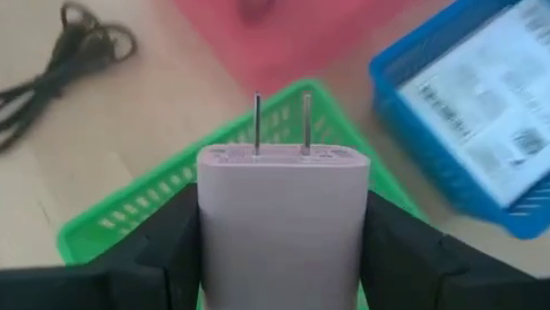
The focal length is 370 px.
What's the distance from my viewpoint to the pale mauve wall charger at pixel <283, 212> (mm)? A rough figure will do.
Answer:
~87 mm
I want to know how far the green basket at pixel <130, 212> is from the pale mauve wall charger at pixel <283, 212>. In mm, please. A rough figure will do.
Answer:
~132 mm
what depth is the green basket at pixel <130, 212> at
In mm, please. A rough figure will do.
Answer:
~192 mm
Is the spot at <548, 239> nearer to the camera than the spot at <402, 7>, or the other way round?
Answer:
the spot at <548, 239>
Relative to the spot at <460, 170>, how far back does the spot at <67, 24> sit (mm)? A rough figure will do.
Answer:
~49 mm
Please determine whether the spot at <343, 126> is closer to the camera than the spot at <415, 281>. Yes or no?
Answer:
no
